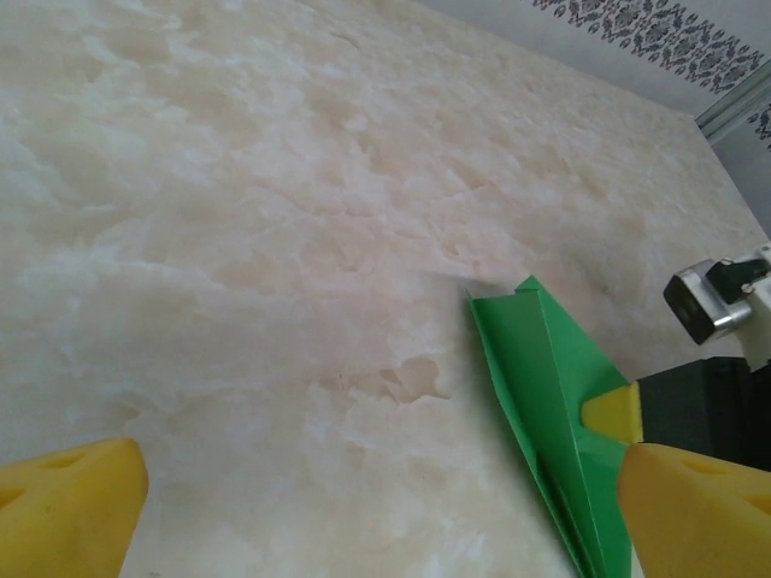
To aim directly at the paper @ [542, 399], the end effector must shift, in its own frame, down.
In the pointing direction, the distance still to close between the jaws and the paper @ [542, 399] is 0.137 meters.
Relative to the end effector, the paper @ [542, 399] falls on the right.
